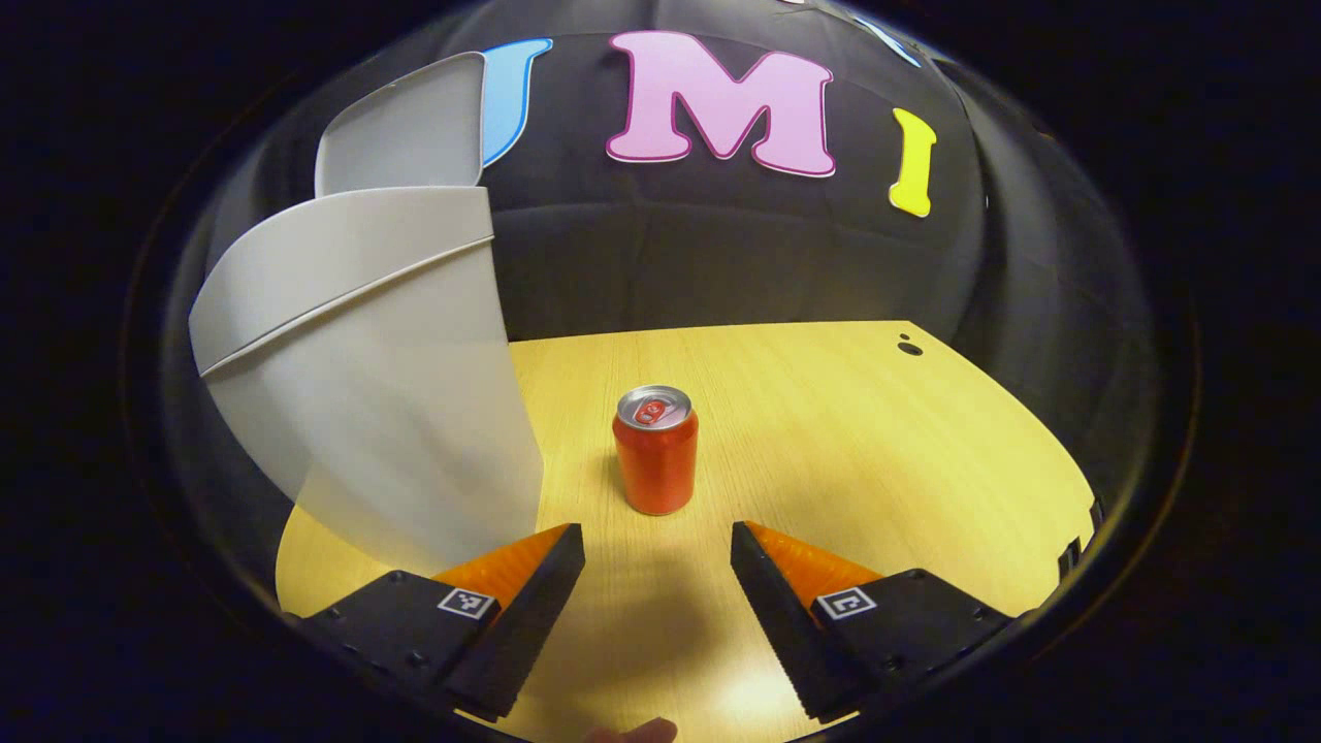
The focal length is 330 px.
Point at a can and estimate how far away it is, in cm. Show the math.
Location: (653, 426)
Edge pixels: (617, 449), (696, 449)
Apparent size = 696 − 617 = 79 px
True size ≈ 5.8 cm
Depth = focal length × true size / apparent size = 330 × 5.8 / 79 = 24.2 cm
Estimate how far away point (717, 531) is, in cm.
25.6
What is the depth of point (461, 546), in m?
0.138
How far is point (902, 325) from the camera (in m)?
0.621
